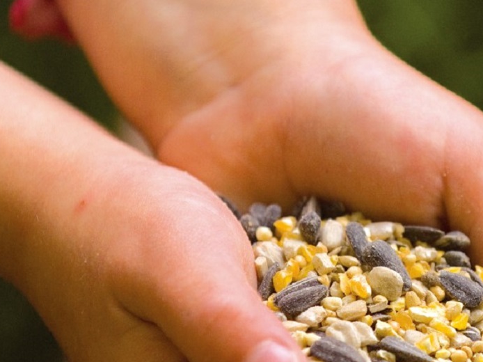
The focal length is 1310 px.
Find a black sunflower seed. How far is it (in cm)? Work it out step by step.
Position in the image: (402, 350)
Edges: (371, 344), (433, 361)
Size in the image = √((433 − 371)² + (361 − 344)²) = 64 px
Actual size ≈ 1.1 cm
Distance from the camera = focal length × actual size ÷ size in the image = 1310 × 1.1 ÷ 64 = 22.5 cm
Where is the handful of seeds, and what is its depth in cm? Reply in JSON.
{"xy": [405, 331], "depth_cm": 22.7}
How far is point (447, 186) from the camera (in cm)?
25.7
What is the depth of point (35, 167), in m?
0.244
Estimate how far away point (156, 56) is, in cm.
29.2
